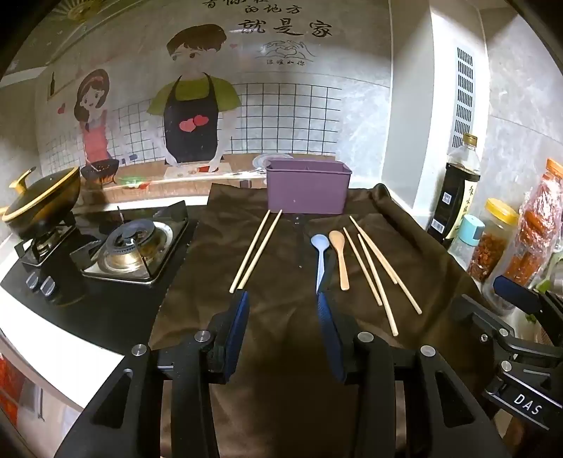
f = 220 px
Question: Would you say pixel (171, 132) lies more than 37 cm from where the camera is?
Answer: Yes

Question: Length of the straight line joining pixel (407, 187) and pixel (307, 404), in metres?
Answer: 0.490

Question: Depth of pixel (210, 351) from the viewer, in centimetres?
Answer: 7.1

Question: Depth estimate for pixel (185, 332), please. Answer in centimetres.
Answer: 22.7

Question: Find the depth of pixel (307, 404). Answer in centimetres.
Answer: 16.8

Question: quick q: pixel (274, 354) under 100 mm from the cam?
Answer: No

